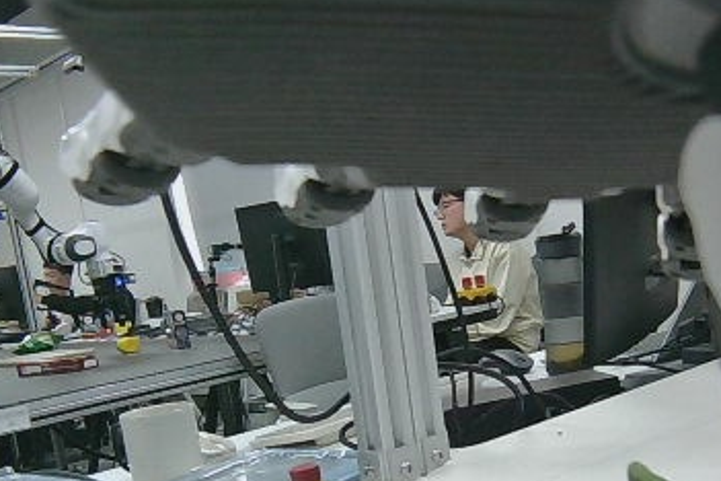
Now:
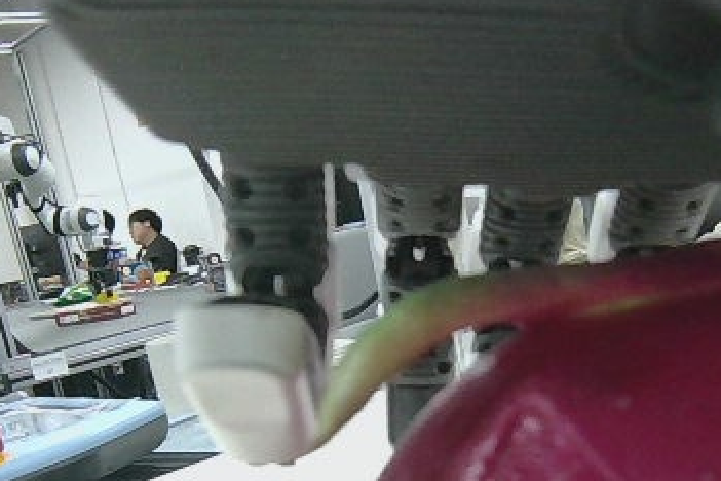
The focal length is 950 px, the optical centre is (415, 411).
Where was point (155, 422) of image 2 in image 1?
out of view
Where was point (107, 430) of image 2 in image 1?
out of view
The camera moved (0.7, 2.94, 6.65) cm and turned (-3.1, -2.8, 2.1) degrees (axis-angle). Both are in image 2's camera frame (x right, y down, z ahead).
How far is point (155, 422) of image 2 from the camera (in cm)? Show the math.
In image 1: out of view, so can't triangulate
Depth by eye ~ 59.5 cm
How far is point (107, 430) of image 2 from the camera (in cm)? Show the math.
In image 1: out of view, so can't triangulate
Depth by eye ~ 56.2 cm
